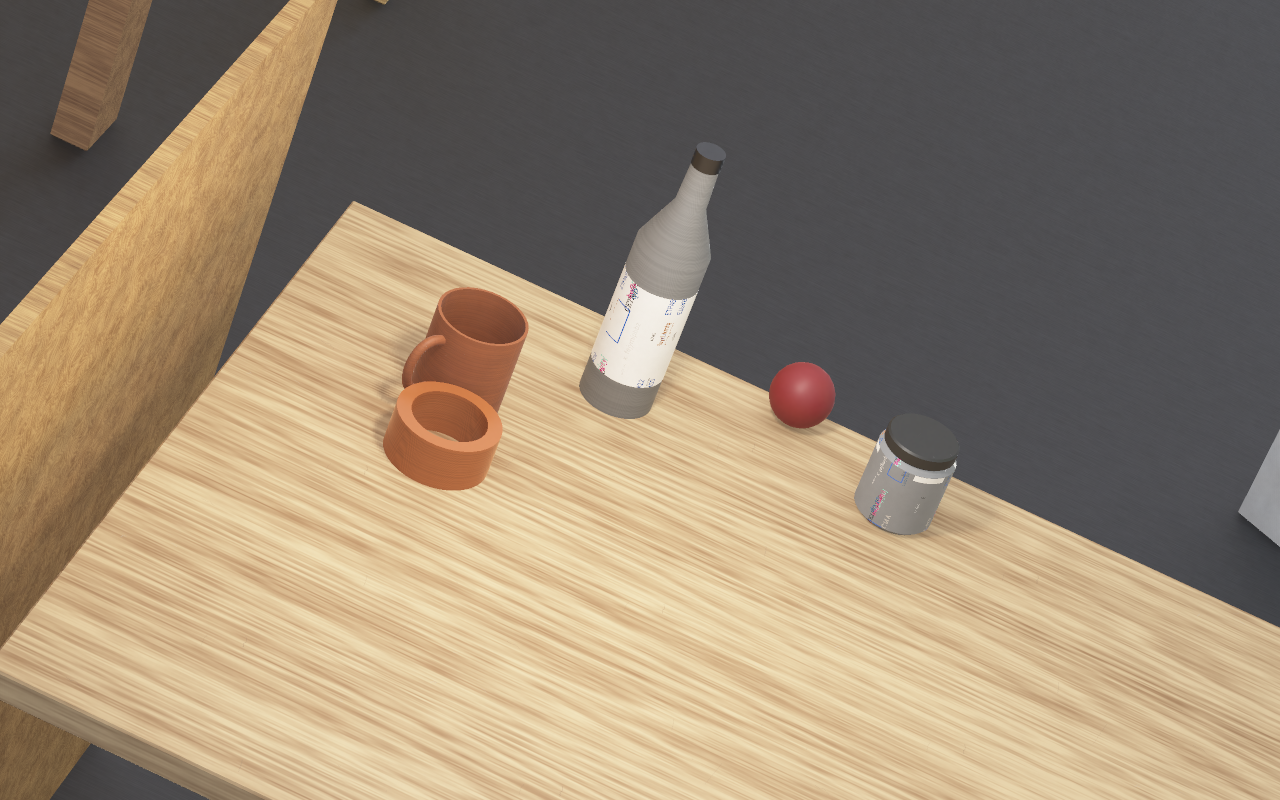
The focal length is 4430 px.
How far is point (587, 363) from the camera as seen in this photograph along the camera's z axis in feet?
14.372

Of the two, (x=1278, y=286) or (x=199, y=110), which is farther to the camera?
(x=1278, y=286)

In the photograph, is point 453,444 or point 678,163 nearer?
point 453,444

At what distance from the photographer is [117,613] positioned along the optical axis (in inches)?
153.24

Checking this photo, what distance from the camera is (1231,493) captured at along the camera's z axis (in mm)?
6135

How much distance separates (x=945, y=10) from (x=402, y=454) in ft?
9.733

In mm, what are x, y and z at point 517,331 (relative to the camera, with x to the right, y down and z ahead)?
(-119, -66, 4286)

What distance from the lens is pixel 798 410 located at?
173.84 inches

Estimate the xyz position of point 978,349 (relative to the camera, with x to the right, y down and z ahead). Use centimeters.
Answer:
(47.6, -7.1, 622.4)

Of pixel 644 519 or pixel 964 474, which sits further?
pixel 964 474

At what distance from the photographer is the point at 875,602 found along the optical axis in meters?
4.263

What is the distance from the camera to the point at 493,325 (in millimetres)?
4308

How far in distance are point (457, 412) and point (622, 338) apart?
0.192 meters

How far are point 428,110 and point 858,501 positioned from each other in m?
2.032

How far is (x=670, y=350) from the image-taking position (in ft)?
14.245

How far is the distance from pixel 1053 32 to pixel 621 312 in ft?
9.350

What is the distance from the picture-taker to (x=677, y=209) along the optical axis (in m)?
4.260

